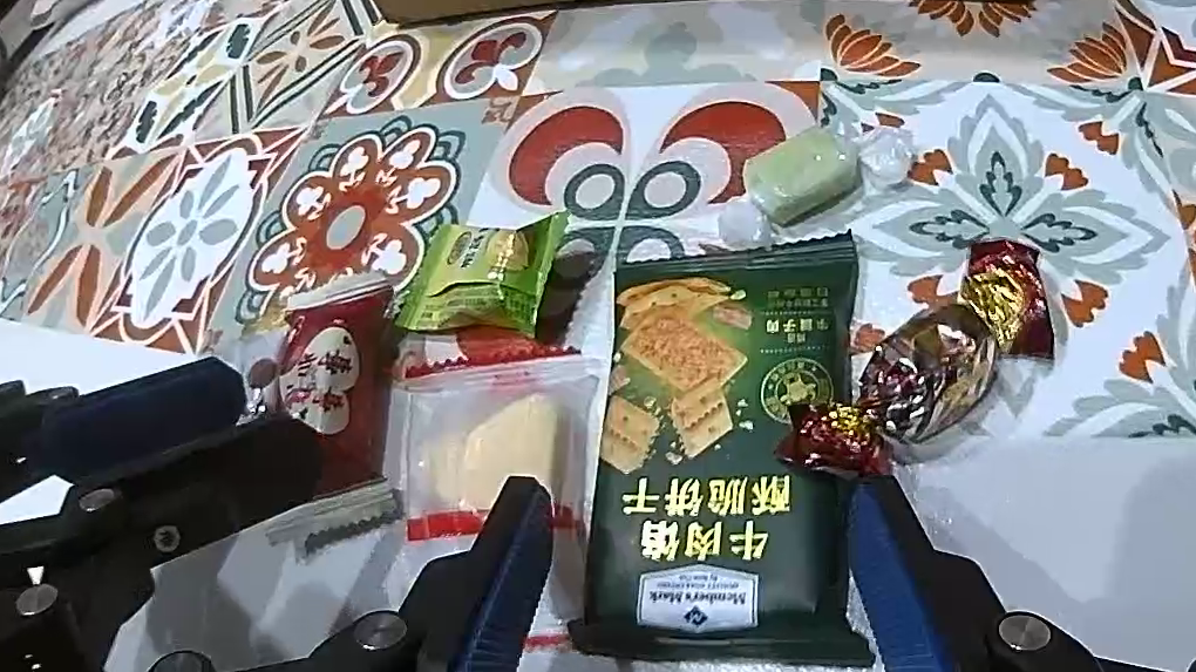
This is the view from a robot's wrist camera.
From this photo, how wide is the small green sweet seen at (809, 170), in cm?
1.8 centimeters

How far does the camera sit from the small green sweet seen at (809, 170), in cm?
16.2 centimeters

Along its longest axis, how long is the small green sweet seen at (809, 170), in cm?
2.5 centimeters

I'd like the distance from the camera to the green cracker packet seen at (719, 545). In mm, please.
119 millimeters

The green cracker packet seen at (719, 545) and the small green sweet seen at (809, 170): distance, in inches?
3.4 inches

